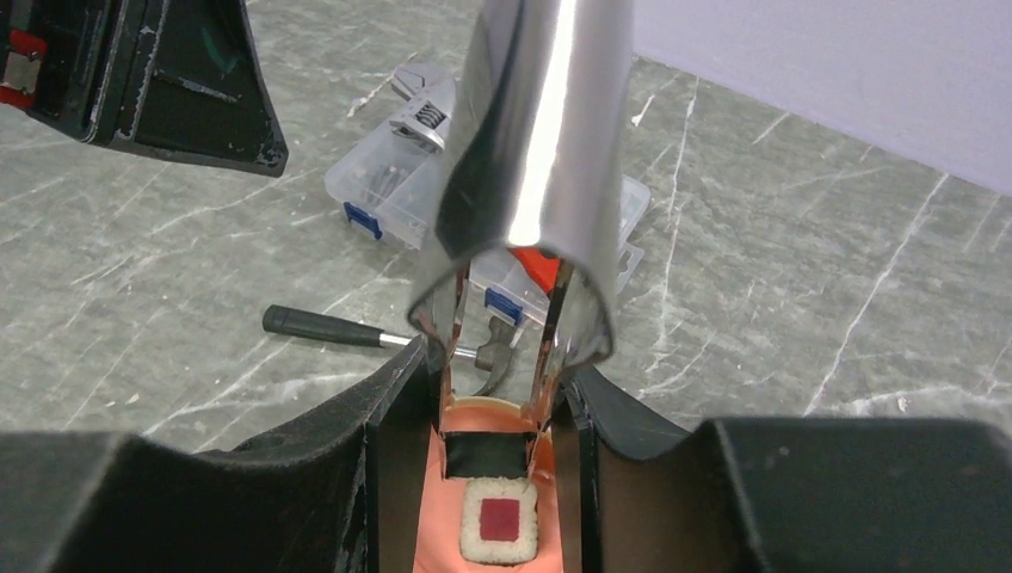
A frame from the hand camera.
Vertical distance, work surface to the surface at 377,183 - 42 millimeters
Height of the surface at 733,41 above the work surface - 40 millimeters
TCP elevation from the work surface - 192 millimeters
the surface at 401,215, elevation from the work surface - 42 millimeters
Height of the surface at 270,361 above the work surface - 0 millimeters
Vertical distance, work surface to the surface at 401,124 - 56 millimeters
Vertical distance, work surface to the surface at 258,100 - 192 millimeters
